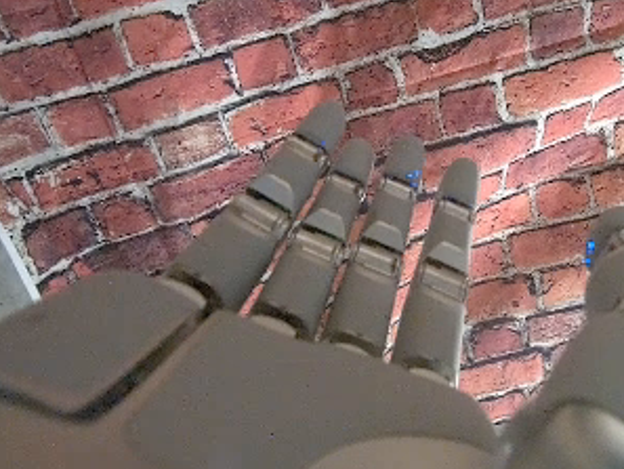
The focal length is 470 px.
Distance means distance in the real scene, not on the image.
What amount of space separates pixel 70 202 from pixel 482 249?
26.09 inches

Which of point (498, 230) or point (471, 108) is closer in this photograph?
point (471, 108)

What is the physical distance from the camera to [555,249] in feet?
2.484

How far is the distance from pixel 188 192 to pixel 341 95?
0.904 ft

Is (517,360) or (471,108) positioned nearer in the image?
(471,108)

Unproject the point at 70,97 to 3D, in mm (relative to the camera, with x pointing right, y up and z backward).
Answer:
(-330, 178, -723)

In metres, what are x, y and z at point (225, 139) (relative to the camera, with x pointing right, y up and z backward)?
(-0.126, 0.135, -0.755)

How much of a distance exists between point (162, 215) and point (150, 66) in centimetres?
20.4

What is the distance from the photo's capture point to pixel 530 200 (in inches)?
30.32

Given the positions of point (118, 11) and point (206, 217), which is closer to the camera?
point (118, 11)

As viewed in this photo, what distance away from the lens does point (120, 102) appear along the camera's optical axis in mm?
723

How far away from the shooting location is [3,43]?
0.696 meters

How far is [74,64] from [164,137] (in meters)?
0.141

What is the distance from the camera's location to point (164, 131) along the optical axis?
737mm

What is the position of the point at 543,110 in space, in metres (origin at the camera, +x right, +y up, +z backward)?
(0.351, 0.174, -0.665)

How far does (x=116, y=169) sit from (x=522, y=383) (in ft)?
2.499

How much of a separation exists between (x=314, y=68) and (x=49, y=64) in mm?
359

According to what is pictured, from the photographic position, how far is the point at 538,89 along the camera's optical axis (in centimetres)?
65.9

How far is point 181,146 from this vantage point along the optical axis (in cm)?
74.6

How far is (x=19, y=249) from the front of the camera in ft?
2.156

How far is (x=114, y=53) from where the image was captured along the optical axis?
700 millimetres
